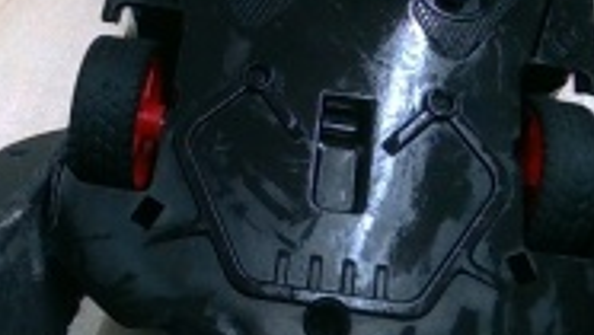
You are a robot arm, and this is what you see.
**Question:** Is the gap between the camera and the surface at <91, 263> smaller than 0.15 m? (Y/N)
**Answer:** Y

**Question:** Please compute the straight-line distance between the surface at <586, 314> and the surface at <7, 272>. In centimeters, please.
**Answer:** 6.0

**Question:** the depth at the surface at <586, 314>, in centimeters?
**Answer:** 7.6

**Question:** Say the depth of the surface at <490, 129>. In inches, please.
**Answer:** 3.1

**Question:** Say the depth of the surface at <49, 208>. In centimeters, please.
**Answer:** 7.9

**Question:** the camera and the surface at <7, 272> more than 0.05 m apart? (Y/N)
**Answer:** Y

